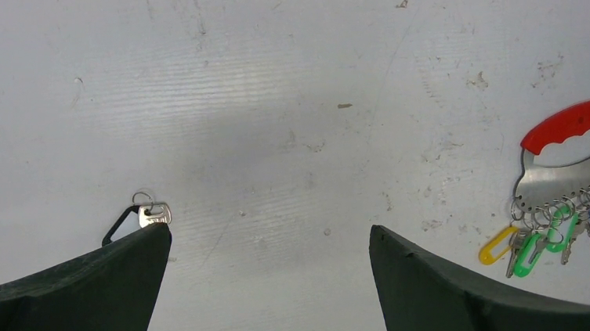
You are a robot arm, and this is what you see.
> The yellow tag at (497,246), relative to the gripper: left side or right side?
right
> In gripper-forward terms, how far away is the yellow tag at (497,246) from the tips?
91 mm
